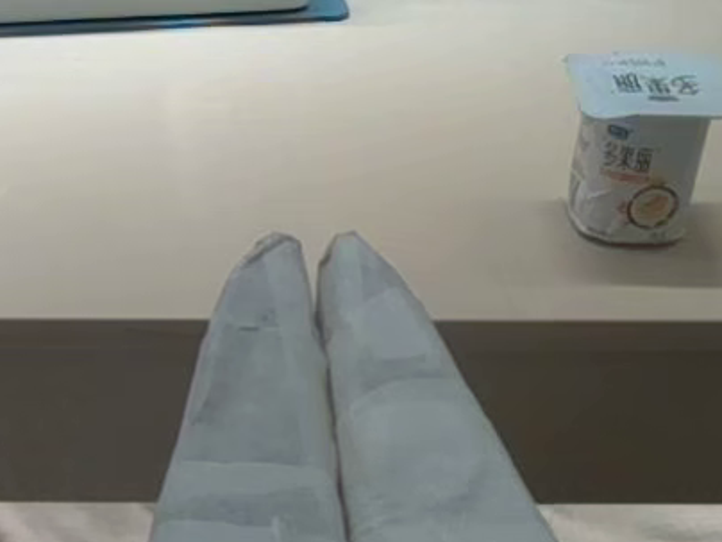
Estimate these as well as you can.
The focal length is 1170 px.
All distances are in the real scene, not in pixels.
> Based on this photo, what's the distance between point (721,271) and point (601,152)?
6.7 cm
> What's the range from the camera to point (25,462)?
46.5 cm
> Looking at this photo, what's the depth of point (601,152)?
47.2 cm
